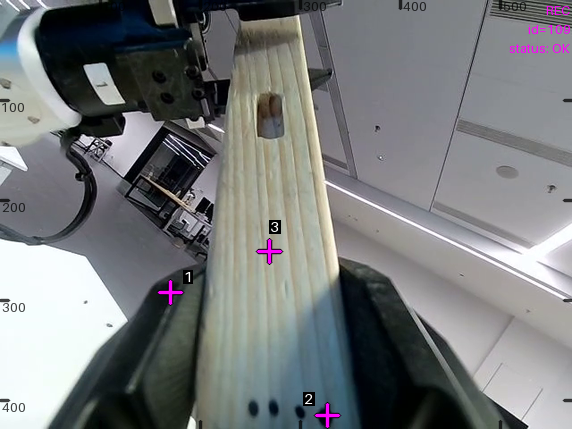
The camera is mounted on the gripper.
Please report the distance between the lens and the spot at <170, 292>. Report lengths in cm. Roughly 6.7 cm.
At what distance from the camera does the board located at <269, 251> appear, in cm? Roughly 8.2 cm.
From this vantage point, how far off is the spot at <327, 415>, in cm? Roughly 6.2 cm.
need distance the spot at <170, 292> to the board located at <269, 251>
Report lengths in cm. Roughly 2.9 cm.
